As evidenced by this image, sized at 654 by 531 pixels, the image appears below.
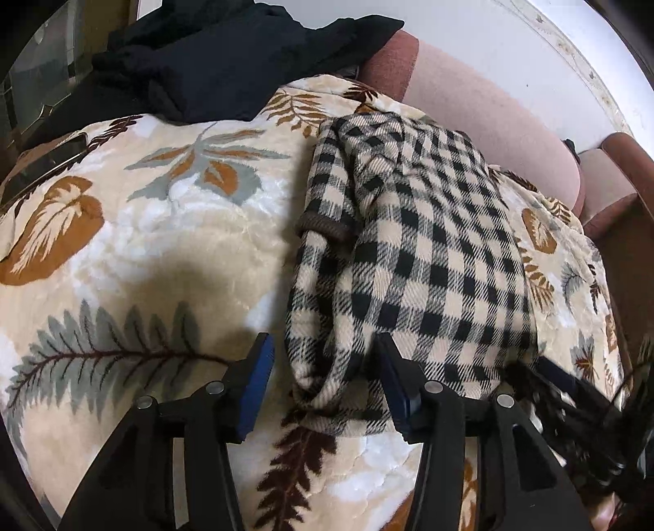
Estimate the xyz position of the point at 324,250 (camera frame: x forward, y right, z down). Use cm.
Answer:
(14.8, 0.0, -1.4)

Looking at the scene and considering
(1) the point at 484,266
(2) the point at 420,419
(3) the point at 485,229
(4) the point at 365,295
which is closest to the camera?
(2) the point at 420,419

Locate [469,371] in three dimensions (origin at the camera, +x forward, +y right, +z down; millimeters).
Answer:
(131, 91, 62)

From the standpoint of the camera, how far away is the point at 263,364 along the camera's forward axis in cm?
10.2

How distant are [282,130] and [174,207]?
0.545 ft

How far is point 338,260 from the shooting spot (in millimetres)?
148

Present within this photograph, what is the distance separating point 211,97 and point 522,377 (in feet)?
1.36

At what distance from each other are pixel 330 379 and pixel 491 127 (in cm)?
62.4

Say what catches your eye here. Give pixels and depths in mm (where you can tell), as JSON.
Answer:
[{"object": "plush cream blanket", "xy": [172, 245], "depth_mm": 143}, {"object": "pink sofa backrest", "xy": [482, 123], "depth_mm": 413}, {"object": "white wall", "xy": [511, 49]}, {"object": "folded black-and-cream checked garment", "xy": [409, 262], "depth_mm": 131}, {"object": "brown ribbed cuff", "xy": [323, 225], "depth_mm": 153}]

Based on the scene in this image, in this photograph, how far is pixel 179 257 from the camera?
13.9 centimetres

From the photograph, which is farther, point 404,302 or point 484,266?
point 484,266

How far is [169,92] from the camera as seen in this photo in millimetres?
202

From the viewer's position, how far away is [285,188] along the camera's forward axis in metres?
0.21

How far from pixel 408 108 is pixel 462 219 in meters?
0.37

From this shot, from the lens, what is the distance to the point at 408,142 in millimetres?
198

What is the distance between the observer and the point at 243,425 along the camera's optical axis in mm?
70

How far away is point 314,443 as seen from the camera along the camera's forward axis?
0.396ft

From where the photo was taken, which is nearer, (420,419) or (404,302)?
(420,419)
